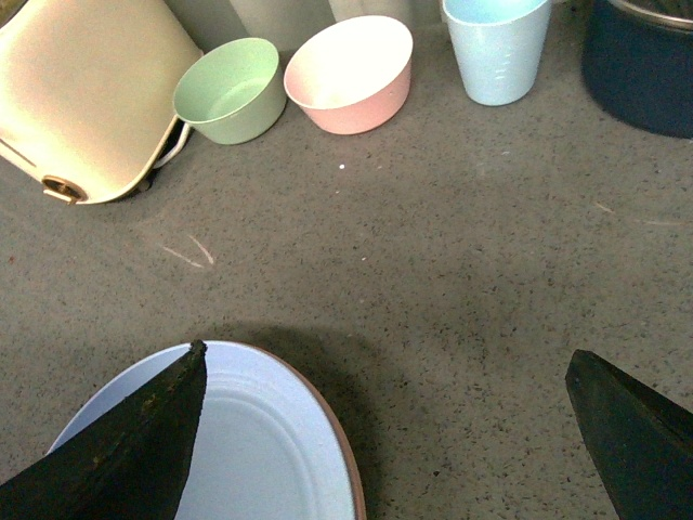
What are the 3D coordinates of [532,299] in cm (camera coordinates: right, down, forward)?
(11.5, 2.1, 26.8)

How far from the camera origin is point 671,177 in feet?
0.91

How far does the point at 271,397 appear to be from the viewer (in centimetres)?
26.5

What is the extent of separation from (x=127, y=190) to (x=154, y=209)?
0.03 m

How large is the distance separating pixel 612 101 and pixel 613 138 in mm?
26

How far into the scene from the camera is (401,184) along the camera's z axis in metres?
0.35

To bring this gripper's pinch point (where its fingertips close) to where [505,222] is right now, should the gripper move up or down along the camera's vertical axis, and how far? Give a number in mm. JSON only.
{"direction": "up", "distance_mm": 52}

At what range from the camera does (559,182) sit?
0.30 m

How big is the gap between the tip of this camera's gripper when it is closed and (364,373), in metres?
0.19

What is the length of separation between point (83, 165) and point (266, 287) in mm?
214

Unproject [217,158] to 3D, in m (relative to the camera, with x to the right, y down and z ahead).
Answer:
(-0.132, -0.108, 0.438)

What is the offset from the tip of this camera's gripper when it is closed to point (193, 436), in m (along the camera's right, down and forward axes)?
(-0.041, 0.014, -0.008)

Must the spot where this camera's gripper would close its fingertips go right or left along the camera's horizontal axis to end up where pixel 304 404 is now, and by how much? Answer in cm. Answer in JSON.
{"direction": "left", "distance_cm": 3.1}

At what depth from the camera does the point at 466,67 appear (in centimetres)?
33.4

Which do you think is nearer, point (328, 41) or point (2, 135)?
point (2, 135)

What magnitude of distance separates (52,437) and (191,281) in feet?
0.52

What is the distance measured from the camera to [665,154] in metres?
0.29

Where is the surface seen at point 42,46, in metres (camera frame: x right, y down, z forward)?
(-0.244, -0.176, 0.343)

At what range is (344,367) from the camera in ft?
0.94

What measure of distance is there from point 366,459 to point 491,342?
0.336 ft

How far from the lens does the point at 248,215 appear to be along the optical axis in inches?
15.13

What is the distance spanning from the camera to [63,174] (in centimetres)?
38.8

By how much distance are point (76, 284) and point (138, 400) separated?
15.93 inches

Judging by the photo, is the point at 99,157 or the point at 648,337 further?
the point at 99,157

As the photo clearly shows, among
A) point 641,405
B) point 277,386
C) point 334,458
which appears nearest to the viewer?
point 641,405

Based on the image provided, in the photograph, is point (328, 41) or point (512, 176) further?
point (328, 41)

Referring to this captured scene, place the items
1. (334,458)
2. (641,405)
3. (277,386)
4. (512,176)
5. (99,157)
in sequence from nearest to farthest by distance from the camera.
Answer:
(641,405) → (334,458) → (277,386) → (512,176) → (99,157)
